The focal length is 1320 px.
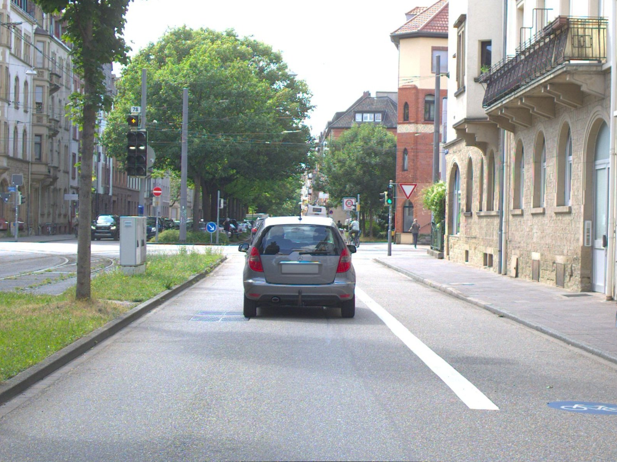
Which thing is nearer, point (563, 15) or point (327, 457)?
point (327, 457)

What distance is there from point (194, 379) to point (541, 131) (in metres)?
23.2

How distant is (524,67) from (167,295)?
1234 cm

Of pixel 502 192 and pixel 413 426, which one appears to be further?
pixel 502 192

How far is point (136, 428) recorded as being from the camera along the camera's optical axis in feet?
30.7

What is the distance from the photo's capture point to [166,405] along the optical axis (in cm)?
1049

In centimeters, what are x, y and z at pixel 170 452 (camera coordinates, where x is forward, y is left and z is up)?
(844, 88, -140)

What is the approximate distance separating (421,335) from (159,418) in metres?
8.27

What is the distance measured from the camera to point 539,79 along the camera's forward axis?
3022 centimetres

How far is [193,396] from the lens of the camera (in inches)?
434

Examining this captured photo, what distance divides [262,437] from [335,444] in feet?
1.80

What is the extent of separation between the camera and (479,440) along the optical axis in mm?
9093

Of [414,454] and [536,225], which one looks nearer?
[414,454]

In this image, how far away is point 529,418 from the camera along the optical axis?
33.5 ft

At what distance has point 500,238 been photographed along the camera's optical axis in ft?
134

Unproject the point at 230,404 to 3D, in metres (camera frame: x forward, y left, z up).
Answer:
(10.60, 0.63, -1.38)

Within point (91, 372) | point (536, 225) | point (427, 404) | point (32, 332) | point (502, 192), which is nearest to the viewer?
point (427, 404)

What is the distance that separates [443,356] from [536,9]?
72.0 feet

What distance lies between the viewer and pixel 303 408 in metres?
10.4

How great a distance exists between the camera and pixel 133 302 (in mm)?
22002

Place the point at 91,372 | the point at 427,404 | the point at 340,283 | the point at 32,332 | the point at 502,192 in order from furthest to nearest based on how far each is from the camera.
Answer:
the point at 502,192 → the point at 340,283 → the point at 32,332 → the point at 91,372 → the point at 427,404

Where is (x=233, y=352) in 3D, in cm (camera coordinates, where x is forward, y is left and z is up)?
(1484, 84, -135)

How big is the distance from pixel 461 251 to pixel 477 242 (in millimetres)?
5487
